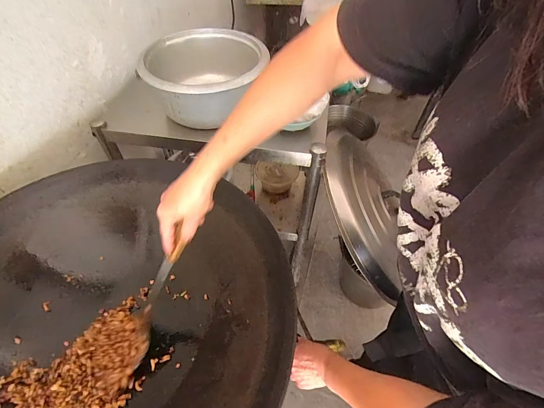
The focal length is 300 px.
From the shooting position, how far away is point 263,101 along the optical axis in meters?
0.359

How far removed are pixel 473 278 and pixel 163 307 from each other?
0.520 meters

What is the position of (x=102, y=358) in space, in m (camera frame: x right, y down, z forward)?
(-0.284, 0.257, 0.478)

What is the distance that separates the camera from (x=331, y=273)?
1.343m

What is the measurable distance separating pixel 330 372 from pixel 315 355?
51mm

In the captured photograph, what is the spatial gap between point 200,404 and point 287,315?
178mm

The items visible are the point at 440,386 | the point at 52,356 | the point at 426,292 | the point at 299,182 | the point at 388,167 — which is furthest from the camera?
the point at 388,167

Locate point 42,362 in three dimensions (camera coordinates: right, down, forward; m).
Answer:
(-0.387, 0.267, 0.476)

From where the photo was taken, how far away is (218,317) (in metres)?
0.511

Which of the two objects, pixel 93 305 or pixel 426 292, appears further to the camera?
pixel 93 305

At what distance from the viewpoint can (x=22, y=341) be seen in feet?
1.580

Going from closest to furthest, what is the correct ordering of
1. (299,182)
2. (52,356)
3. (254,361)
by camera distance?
1. (254,361)
2. (52,356)
3. (299,182)

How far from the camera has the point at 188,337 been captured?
0.518 meters

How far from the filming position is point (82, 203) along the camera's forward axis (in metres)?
0.584

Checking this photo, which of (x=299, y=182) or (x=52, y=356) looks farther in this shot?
(x=299, y=182)

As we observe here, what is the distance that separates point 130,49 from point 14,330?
2.859ft

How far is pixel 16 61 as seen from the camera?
0.581 m

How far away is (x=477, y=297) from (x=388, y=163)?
173.5 centimetres

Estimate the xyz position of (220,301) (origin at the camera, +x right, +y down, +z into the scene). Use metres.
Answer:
(-0.094, 0.175, 0.524)

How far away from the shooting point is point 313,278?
132.5cm

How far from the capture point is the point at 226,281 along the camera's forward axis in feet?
1.744

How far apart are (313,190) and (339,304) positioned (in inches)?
26.74

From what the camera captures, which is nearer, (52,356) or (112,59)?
(52,356)
